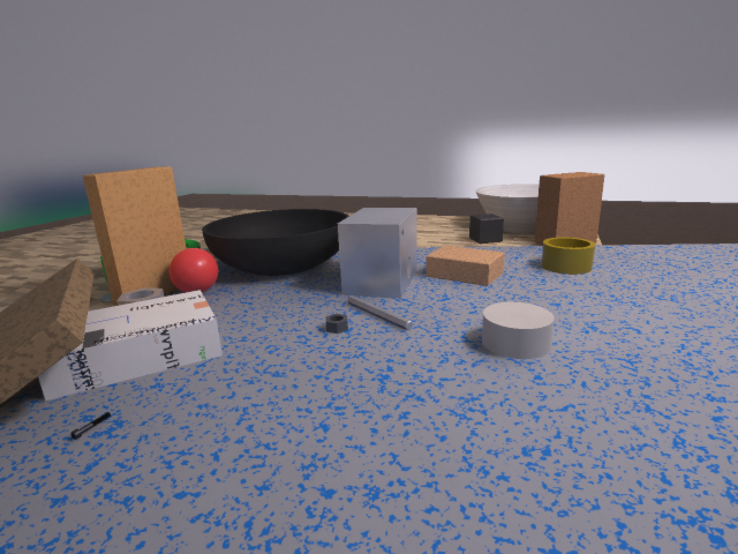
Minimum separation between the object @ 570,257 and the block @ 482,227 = 92 millimetres
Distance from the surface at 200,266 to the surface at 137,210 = 70 millimetres
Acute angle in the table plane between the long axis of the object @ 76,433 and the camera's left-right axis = 65°
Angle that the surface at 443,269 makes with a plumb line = 0°
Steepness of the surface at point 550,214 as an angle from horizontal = 90°
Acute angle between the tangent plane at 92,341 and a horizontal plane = 2°
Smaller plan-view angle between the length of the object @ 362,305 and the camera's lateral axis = 52°
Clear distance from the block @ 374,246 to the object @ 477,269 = 12 millimetres
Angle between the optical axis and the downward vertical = 72°
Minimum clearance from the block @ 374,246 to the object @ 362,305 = 15 millimetres
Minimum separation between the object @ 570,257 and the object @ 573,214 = 46 millimetres
